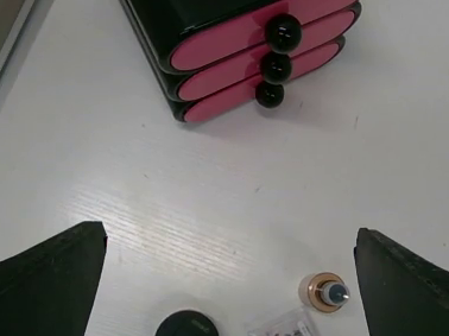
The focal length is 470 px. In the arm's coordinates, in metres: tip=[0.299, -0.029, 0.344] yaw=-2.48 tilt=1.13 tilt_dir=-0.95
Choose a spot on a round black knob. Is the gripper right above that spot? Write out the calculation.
Round black knob: at (284, 29)
Going straight down, the gripper lands at: (214, 281)
Offset right in the image ≈ 0.048 m
Offset up in the image ≈ 0.184 m
Image right, in the arm's axes = (cos(yaw), sin(yaw)) = (cos(-2.48), sin(-2.48)) = (-0.789, -0.614)
Image up, in the arm's axes = (-sin(yaw), cos(yaw)) = (0.614, -0.789)
Move = offset right · image right + offset up · image up = 0.048 · (-0.789, -0.614) + 0.184 · (0.614, -0.789) = (0.075, -0.175) m
New position = tip + move = (0.299, -0.029) + (0.075, -0.175) = (0.374, -0.204) m
Length of the move = √(0.075² + (-0.175)²) = 0.190 m
Lined up (within 0.02 m)? 0.190 ≥ 0.02, so no
